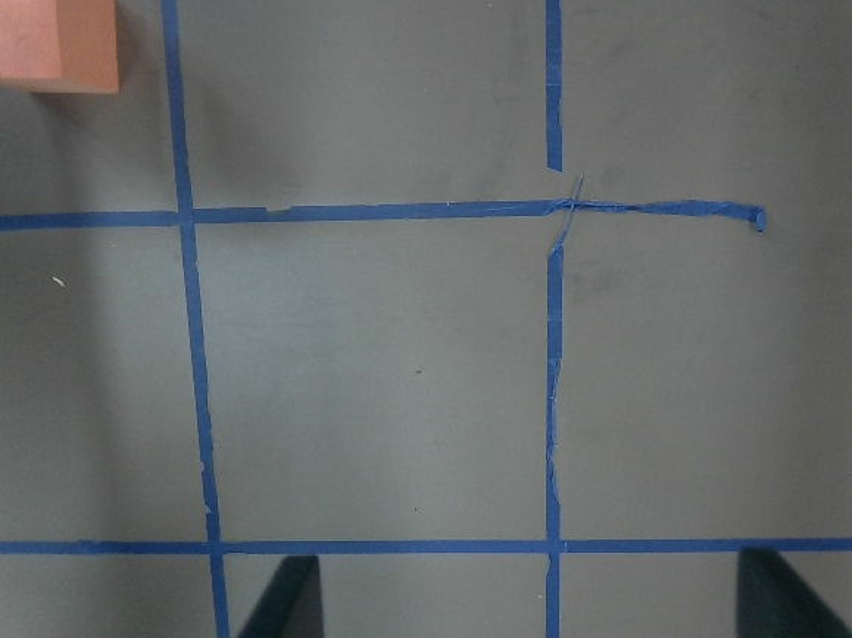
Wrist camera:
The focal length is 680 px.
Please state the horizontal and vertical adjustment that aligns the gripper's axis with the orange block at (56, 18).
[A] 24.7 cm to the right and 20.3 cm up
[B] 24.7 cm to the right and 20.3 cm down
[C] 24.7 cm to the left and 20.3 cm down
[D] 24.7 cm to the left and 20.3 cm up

D

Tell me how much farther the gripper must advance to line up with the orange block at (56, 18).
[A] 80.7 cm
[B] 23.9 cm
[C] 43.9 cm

B

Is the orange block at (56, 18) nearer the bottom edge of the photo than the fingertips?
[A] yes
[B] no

B

